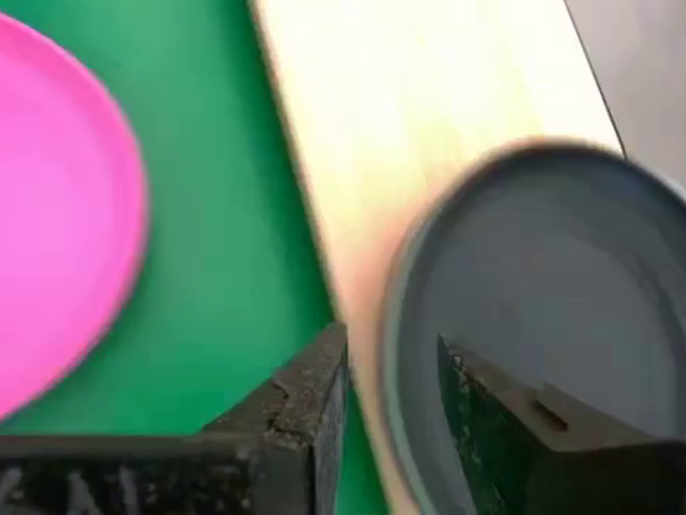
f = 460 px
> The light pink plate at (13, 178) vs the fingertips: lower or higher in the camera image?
higher
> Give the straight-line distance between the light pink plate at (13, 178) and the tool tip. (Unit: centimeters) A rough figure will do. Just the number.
20
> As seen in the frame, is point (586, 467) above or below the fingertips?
below
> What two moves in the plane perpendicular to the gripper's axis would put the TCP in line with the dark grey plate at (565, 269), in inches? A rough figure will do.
right 4 / down 1
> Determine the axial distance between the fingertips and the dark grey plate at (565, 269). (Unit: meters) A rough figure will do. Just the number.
0.11
